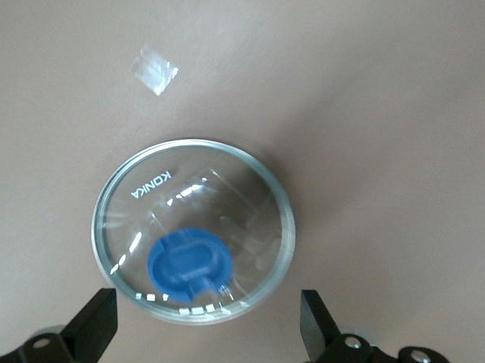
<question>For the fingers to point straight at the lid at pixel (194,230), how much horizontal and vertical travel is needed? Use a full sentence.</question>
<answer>In its own frame, the gripper should go toward the lid at pixel (194,230) by 0.015 m left and 0.021 m up.</answer>
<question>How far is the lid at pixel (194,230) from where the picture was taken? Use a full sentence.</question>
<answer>By my estimate, the lid at pixel (194,230) is 0.216 m from the camera.</answer>
